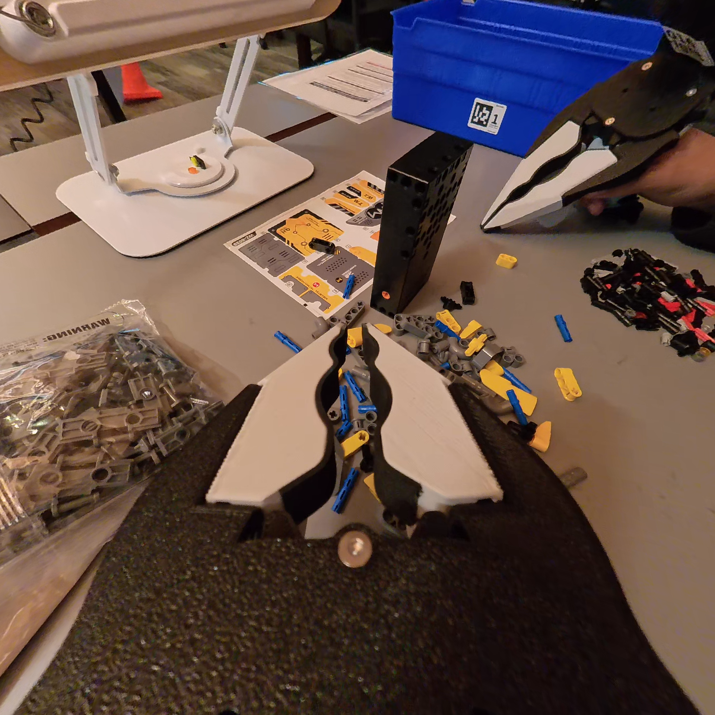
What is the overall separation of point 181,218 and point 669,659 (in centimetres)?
43.2

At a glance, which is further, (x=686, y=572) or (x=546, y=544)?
(x=686, y=572)

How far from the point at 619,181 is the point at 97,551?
0.41 meters

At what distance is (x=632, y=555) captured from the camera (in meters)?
0.15

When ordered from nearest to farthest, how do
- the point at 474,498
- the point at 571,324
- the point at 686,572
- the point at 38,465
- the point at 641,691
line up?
the point at 641,691 → the point at 474,498 → the point at 38,465 → the point at 686,572 → the point at 571,324

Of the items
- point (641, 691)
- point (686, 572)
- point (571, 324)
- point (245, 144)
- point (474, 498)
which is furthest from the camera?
point (245, 144)

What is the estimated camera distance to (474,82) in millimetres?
356

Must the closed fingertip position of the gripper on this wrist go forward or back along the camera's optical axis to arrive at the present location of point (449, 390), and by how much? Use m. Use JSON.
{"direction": "back", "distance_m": 0.059}

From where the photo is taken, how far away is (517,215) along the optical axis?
0.906 feet

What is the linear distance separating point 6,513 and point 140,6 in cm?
24.7

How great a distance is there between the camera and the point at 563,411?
0.20 m

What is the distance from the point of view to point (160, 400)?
6.31 inches

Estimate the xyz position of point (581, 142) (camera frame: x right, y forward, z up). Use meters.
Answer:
(0.193, 0.258, 0.185)

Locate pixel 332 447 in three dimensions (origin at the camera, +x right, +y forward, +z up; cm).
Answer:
(-0.6, 7.6, -2.3)

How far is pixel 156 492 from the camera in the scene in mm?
64

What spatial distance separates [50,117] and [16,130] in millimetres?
201

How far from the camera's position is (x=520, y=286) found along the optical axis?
0.26 metres

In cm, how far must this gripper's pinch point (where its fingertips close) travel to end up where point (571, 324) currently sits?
19.1

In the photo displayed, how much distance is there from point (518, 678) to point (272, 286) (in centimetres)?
24.9

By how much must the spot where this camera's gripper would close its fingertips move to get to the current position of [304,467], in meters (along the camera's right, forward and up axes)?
(-0.012, -0.083, -0.040)

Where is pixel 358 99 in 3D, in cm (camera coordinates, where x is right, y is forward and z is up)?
(0.1, 47.0, 40.5)

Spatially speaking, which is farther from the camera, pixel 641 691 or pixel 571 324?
pixel 571 324

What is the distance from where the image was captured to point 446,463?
0.07 metres

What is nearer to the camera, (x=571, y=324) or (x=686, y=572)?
(x=686, y=572)

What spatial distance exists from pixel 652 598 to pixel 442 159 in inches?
9.61

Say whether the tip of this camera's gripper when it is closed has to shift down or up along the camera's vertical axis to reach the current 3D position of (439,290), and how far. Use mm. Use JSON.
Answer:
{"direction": "up", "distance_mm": 42}

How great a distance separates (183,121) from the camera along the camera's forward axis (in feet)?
1.31
